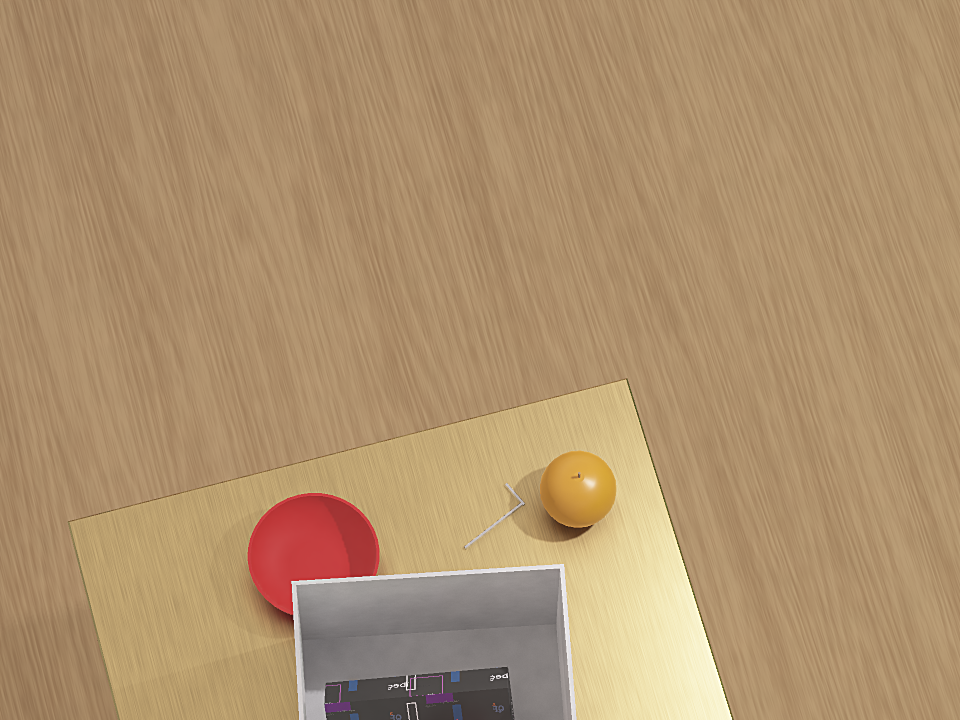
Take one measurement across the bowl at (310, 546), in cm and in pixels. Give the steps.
Actual size ≈ 12.7 cm
Opposite edges: (251, 574), (367, 520)
Size in pixels = √((367 - 251)² + (574 - 520)²) = 128 px
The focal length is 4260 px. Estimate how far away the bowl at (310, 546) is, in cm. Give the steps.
Depth = focal length × actual size / size in pixels = 4260 × 12.7 / 128 = 422.7 cm
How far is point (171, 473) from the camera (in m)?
5.258
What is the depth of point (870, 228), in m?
5.386
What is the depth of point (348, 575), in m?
4.230
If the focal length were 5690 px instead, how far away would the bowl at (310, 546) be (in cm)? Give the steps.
Depth = focal length × actual size / size in pixels = 5690 × 12.7 / 128 = 564.6 cm
